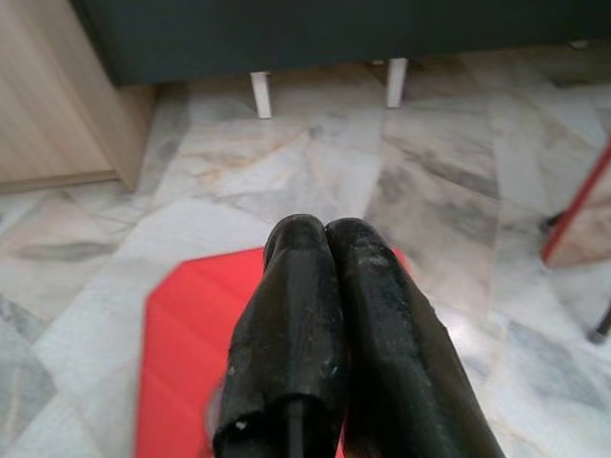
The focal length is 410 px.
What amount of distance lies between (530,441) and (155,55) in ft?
3.709

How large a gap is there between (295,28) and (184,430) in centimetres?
88.5

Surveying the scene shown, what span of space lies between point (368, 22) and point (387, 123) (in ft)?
1.143

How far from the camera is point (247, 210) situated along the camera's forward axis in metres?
1.045

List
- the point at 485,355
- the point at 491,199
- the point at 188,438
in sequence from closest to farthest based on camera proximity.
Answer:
the point at 188,438 → the point at 485,355 → the point at 491,199

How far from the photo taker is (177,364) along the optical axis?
0.363 meters

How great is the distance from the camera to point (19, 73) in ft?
2.630

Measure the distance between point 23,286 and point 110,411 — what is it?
395 mm

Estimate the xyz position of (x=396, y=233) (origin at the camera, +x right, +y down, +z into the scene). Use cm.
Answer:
(22.0, 1.1, 97.8)

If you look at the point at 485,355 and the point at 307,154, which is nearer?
the point at 485,355

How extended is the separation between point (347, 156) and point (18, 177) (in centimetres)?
86.2

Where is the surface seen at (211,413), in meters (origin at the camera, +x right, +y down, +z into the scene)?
(-0.078, 0.153, 0.332)

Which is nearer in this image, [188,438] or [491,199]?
[188,438]

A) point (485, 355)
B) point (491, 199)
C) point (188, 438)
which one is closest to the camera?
point (188, 438)

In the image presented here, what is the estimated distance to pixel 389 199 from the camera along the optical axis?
1.042 m

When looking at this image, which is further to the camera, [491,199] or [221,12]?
[491,199]

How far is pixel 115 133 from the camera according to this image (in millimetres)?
1010

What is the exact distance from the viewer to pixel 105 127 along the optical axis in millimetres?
961

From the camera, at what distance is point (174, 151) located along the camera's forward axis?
119.6 centimetres

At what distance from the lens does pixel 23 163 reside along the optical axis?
0.975 m

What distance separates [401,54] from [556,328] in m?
0.740

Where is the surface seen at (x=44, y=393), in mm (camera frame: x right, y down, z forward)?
(-518, 327, 797)

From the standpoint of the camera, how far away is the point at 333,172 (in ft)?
3.651
